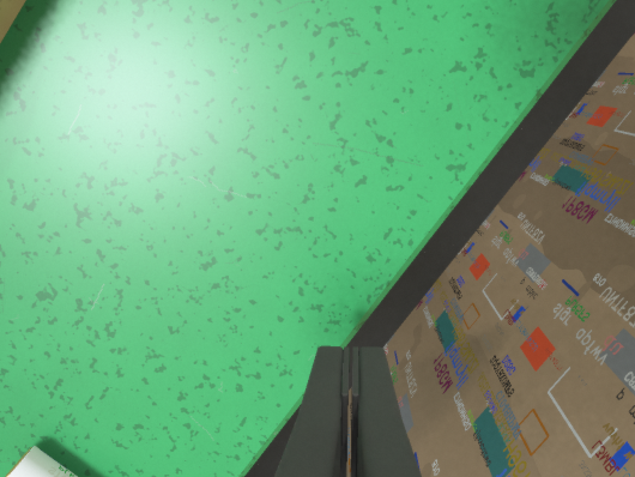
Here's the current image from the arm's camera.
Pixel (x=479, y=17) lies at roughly 14 cm from the camera.
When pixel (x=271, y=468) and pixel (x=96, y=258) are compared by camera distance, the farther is pixel (x=271, y=468).
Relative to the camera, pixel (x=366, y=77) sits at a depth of 15 cm.
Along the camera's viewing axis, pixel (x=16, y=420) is 18 cm out.
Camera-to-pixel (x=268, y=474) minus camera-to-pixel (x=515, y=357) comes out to 47 cm.
